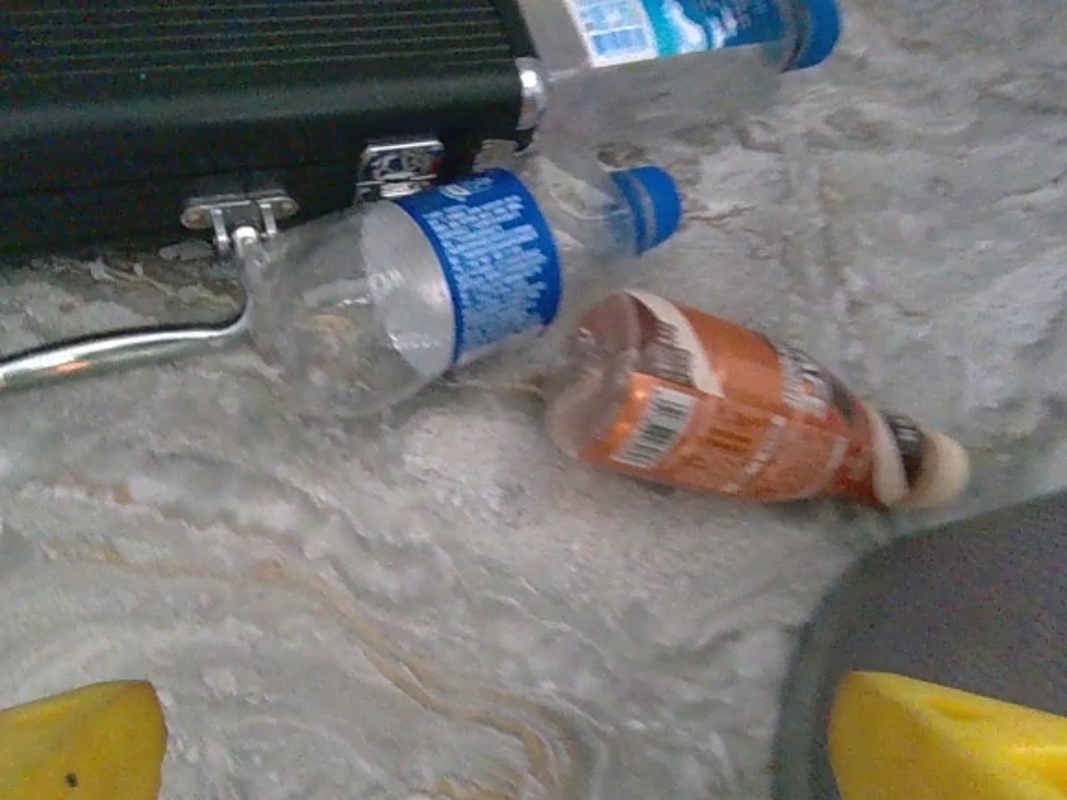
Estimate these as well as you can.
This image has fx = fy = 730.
- After mirroring the image horizontally, which of the two has the smaller x coordinate, the metal handle or the blue-capped bottle at pixel [678, 28]?
= the blue-capped bottle
- Sweeping across the image from its right edge, which of the metal handle or the orange bottle at pixel [734, 410] would the gripper draw level with first?
= the orange bottle
- If the orange bottle at pixel [734, 410] were shoved to the right across the picture, would it head toward the middle or the edge?
= the edge
- If a horizontal line swept up the image from its bottom edge, which would it touch first, the blue-capped bottle at pixel [678, 28] or the metal handle?
= the metal handle
